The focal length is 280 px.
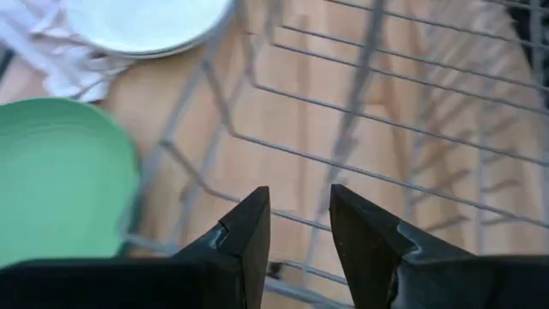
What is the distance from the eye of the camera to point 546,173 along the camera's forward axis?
1.020 feet

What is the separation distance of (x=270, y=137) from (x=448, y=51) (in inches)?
11.19

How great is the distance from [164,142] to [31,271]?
32.8 centimetres

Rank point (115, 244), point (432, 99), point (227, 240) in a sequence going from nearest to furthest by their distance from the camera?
point (227, 240) → point (115, 244) → point (432, 99)

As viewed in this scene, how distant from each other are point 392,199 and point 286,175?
0.121 metres

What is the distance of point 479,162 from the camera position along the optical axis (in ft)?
1.053

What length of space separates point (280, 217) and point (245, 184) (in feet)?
0.179

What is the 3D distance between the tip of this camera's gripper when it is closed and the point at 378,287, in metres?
0.046

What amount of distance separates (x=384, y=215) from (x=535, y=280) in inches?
1.75

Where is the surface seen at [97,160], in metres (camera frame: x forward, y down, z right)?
(0.329, 0.007, -0.211)

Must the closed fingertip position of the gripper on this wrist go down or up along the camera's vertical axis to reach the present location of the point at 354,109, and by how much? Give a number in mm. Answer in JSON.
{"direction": "up", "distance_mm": 76}

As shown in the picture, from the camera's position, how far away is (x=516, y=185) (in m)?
0.308

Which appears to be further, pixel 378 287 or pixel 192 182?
pixel 192 182

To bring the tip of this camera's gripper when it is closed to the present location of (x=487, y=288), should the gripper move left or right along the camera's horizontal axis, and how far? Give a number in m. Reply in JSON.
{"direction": "right", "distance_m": 0.019}

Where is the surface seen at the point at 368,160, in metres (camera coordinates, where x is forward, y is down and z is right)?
(0.327, 0.007, 0.111)

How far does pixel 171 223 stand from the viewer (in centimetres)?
30.1

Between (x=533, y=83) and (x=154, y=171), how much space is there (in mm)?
496

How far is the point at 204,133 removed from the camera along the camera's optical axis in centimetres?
34.7

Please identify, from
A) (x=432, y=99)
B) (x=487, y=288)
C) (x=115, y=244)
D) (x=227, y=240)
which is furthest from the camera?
(x=432, y=99)

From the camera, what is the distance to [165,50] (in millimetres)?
375

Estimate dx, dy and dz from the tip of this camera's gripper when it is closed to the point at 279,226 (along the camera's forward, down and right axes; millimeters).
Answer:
(190, 59, -5)

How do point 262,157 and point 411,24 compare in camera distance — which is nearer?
point 262,157

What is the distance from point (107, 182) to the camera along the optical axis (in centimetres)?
32.0

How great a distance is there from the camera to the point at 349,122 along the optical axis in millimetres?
349

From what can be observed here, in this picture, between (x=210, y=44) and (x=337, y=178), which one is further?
(x=210, y=44)

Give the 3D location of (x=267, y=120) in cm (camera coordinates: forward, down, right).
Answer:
(35.3, -4.2, -0.9)

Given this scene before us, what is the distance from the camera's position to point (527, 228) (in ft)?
0.949
